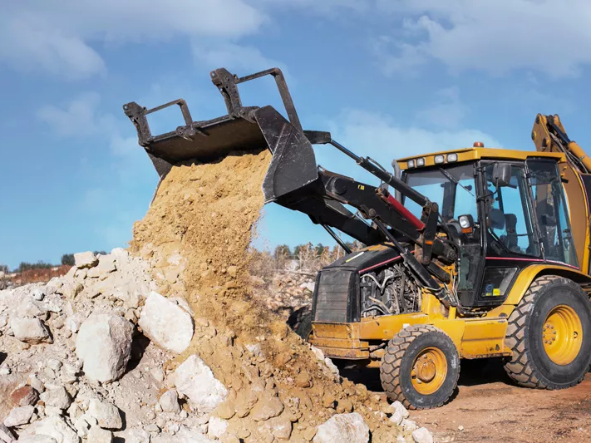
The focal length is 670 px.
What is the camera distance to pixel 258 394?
5.71 meters

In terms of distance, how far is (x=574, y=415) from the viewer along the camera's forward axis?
6.72m

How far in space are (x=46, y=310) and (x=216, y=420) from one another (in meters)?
1.81

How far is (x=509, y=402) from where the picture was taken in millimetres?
7374

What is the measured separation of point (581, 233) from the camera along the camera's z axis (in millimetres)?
8974

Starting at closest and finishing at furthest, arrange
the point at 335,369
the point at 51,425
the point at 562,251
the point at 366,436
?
the point at 51,425
the point at 366,436
the point at 335,369
the point at 562,251

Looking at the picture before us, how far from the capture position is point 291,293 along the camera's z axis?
46.8 ft

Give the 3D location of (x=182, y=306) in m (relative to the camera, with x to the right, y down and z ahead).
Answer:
(-1.04, 0.78, 6.22)

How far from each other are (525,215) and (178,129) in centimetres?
429

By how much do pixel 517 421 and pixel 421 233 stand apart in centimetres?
230

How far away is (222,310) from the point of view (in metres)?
6.45

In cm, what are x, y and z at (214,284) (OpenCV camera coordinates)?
(-80, 62, 663)

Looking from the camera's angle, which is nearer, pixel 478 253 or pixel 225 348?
pixel 225 348

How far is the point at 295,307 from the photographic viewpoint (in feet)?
42.5

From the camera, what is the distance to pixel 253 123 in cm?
655

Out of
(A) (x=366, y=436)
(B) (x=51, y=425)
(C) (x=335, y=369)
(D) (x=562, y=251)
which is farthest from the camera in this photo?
(D) (x=562, y=251)

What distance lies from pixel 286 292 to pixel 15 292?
8.49 metres

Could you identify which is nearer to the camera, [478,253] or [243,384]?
[243,384]

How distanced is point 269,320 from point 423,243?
2063mm

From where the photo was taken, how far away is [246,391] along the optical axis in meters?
5.69

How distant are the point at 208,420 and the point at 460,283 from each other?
371 cm

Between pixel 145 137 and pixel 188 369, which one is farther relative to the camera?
pixel 145 137

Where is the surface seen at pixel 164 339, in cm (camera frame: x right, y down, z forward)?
(-118, 106, 604)
